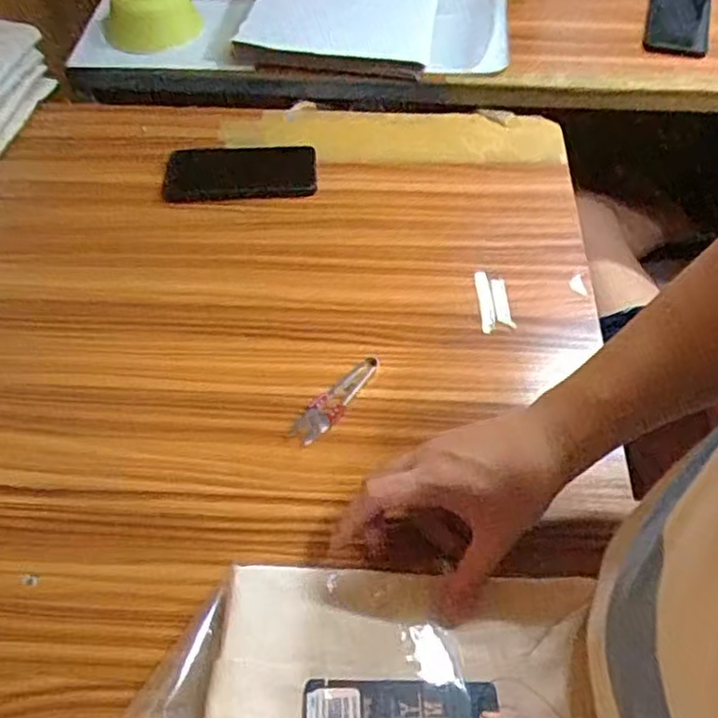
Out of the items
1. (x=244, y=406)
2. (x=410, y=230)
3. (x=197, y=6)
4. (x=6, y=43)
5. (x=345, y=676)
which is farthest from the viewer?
(x=197, y=6)

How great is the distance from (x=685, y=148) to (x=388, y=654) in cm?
112.2

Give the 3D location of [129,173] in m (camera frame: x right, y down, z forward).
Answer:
(-0.260, -0.211, 0.772)

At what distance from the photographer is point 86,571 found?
505 millimetres

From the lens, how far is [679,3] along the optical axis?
100.1 centimetres

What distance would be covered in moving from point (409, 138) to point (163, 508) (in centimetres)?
51.3

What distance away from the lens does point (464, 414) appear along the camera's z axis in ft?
1.927

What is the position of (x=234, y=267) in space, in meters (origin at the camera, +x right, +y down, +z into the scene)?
(-0.126, -0.093, 0.691)

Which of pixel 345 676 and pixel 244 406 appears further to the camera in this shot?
pixel 244 406

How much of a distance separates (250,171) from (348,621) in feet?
1.708

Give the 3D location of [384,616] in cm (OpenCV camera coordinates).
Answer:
(1.7, 17.2, 46.5)

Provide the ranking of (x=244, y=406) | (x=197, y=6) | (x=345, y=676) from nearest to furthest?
(x=345, y=676)
(x=244, y=406)
(x=197, y=6)

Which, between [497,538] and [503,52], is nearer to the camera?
[497,538]

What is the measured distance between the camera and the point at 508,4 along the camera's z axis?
102.0 centimetres

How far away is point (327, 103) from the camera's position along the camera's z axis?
3.077 feet

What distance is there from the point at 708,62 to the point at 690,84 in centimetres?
4.9

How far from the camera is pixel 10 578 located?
50.2 centimetres

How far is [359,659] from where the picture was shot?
447 millimetres

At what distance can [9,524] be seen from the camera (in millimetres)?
526

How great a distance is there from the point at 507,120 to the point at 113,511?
25.03 inches

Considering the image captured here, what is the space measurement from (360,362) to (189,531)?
20.7cm

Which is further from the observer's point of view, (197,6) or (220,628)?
(197,6)

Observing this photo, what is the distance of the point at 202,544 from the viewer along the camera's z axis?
0.519 metres
